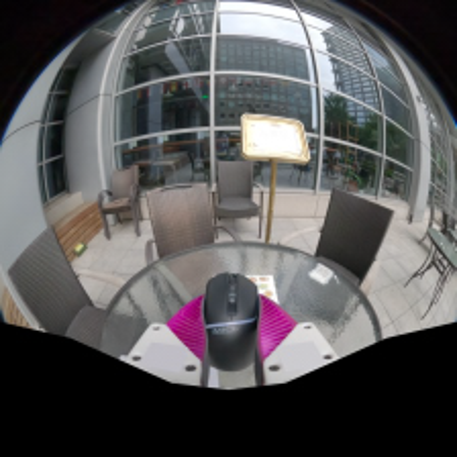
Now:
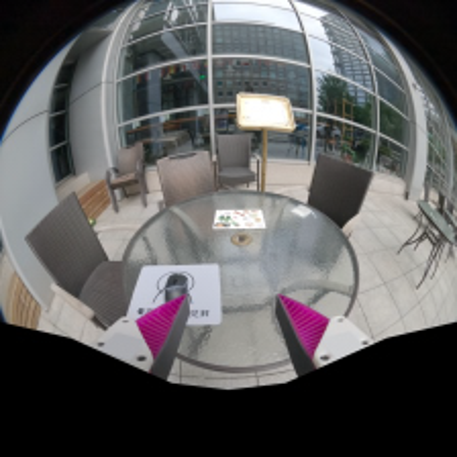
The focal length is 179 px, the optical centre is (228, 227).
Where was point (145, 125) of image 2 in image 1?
[143, 145]
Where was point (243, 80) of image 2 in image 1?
[245, 102]
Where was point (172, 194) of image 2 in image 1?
[163, 233]
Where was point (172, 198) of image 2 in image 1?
[163, 238]
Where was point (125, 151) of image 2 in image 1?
[119, 174]
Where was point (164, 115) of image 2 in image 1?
[162, 136]
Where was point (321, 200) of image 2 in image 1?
[334, 244]
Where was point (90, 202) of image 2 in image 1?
[82, 225]
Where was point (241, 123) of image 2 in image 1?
[247, 152]
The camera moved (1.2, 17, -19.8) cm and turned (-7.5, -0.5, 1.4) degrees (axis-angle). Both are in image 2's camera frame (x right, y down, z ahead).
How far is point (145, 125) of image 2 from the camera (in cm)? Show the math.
Match in image 1: (143, 145)
Lens distortion: too large to triangulate
Estimated depth: about 263.6 cm
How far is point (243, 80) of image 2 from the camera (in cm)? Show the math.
Match in image 1: (245, 102)
Lens distortion: too large to triangulate
Estimated depth: about 214.1 cm
